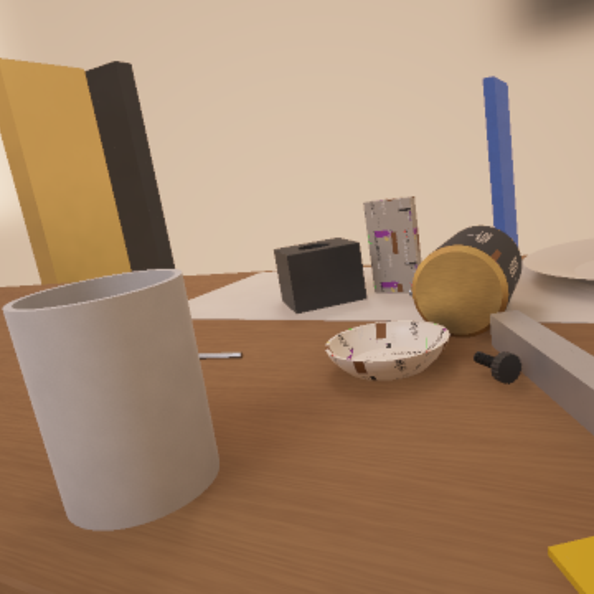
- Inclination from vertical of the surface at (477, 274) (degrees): 0 deg
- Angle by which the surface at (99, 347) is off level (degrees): 89 deg
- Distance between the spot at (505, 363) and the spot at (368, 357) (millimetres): 111 mm
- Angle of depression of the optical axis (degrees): 12 deg
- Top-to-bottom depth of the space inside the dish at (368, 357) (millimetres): 17 mm
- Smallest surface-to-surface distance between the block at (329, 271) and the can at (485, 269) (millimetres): 97 mm
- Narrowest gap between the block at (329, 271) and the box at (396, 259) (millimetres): 17 mm
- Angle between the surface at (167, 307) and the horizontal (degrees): 90 deg
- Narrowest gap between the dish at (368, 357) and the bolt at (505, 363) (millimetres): 21 mm
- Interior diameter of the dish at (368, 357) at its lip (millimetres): 85 mm
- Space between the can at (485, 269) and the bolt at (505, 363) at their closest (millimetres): 57 mm
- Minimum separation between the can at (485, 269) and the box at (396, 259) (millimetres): 60 mm
